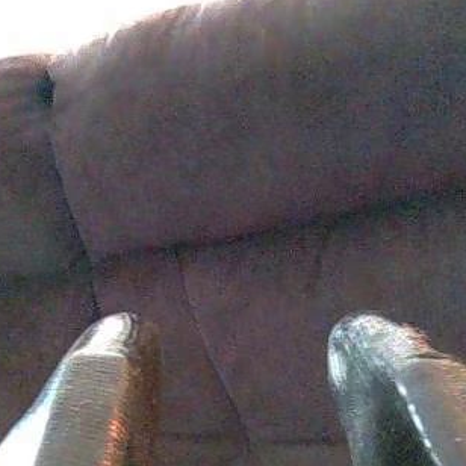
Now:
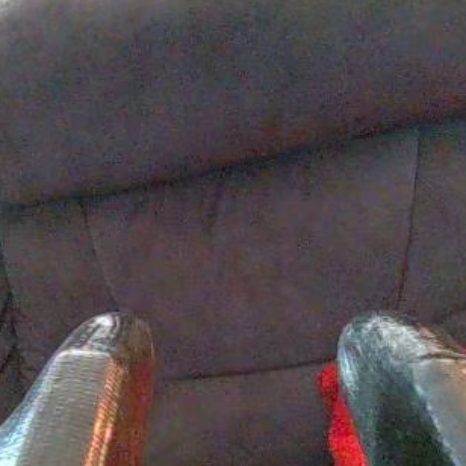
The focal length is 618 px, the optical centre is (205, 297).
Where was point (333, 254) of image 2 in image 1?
[453, 316]
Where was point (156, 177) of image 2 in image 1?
[255, 230]
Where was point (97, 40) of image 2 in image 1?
[193, 88]
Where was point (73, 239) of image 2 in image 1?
[168, 293]
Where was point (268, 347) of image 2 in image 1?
hidden
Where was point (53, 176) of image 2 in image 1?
[148, 228]
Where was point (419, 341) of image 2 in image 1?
on the gripper
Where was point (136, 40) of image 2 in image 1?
[235, 87]
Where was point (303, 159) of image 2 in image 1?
[419, 210]
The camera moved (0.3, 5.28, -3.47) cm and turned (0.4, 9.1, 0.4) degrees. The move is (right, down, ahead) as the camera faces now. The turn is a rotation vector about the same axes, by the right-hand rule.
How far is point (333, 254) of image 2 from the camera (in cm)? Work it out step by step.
Match in image 1: (453, 316)
Lens distortion: small
Corrected for the turn = (453, 316) rotated by (-0.4, -9.1, -0.4) degrees = (345, 318)
Shift in y = 318 - 254 = 64 px
Pixels from centre = 318 - 297 = 21 px
Depth = (focal length · move down - pixels from centre · move ahead) / shift = (618 · 5.28 - 21 · (-3.47)) / 64 = (3263.04 - (-72.87)) / 64 = 3335.91 / 64 = 52.1 cm
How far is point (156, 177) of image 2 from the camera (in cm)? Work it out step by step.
Match in image 1: (255, 230)
Lens distortion: small
Corrected for the turn = (255, 230) rotated by (-0.4, -9.1, -0.4) degrees = (156, 234)
Shift in y = 234 - 177 = 57 px
Pixels from centre = 234 - 297 = -63 px
Depth = (focal length · move down - pixels from centre · move ahead) / shift = (618 · 5.28 - (-63) · (-3.47)) / 57 = (3263.04 - 218.61) / 57 = 3044.43 / 57 = 53.4 cm
